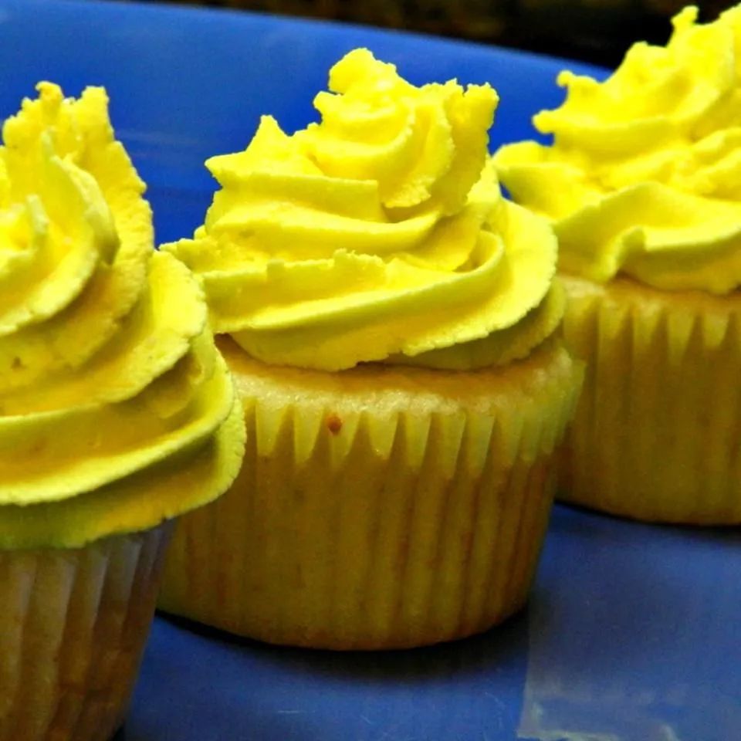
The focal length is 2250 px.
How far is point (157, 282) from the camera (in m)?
0.309
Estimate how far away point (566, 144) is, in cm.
41.5
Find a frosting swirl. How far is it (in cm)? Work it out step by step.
Pixel: (373, 235)
Endpoints: (166, 247), (555, 247)
Apparent size = 555 - 166 = 389 px
Real size ≈ 6.1 cm
Depth = focal length * real size / apparent size = 2250 * 6.1 / 389 = 35.3 cm
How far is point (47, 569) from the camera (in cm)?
29.8
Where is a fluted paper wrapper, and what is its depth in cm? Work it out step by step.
Pixel: (376, 504)
Endpoints: (160, 600), (573, 405)
Apparent size = sqrt((573 - 160)^2 + (600 - 405)^2) = 457 px
Real size ≈ 7.2 cm
Depth = focal length * real size / apparent size = 2250 * 7.2 / 457 = 35.4 cm
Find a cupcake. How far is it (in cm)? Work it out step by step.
Pixel: (377, 373)
Endpoints: (363, 647), (391, 68)
Apparent size = sqrt((391 - 363)^2 + (647 - 68)^2) = 580 px
Real size ≈ 9.1 cm
Depth = focal length * real size / apparent size = 2250 * 9.1 / 580 = 35.3 cm
